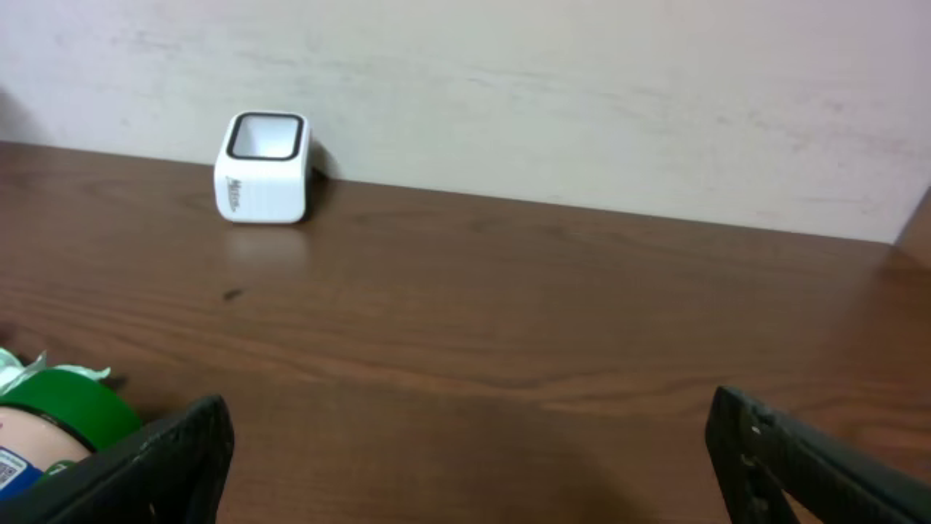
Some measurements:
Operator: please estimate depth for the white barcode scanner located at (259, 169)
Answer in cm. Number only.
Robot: 46.7
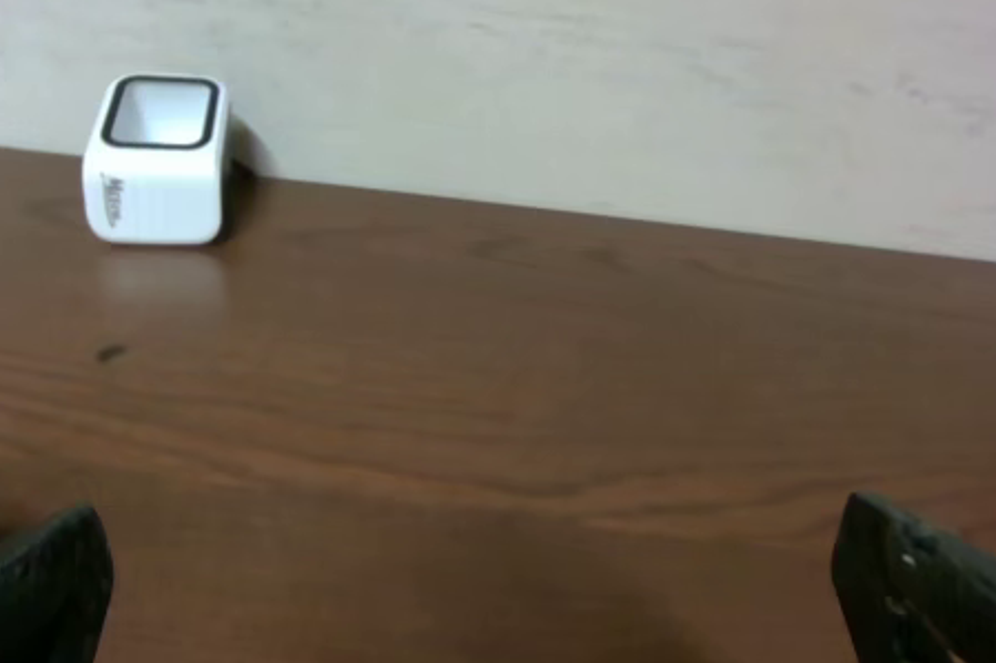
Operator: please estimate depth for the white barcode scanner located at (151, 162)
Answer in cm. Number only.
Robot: 46.8
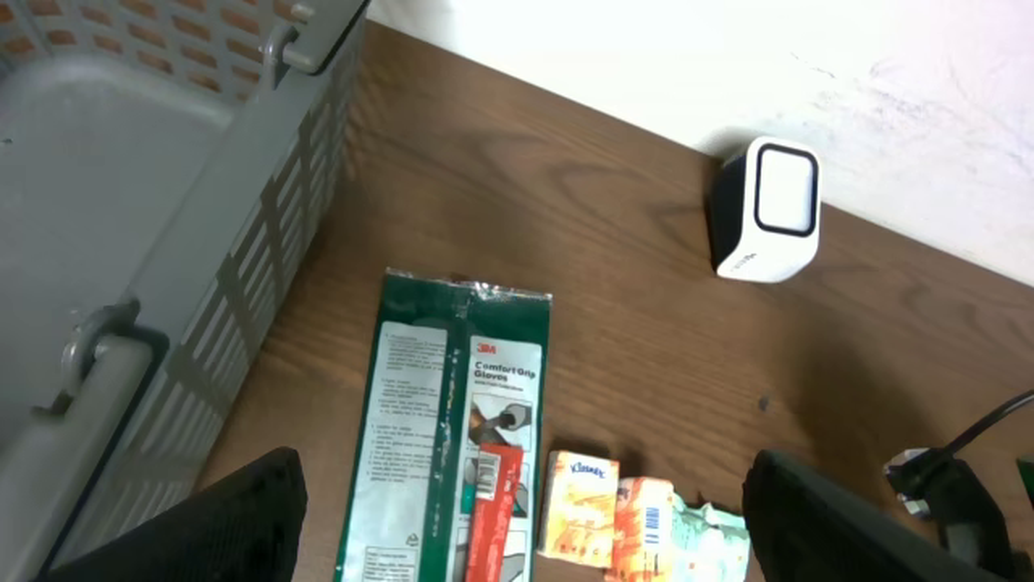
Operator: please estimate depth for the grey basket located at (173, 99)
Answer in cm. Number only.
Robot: 40.9
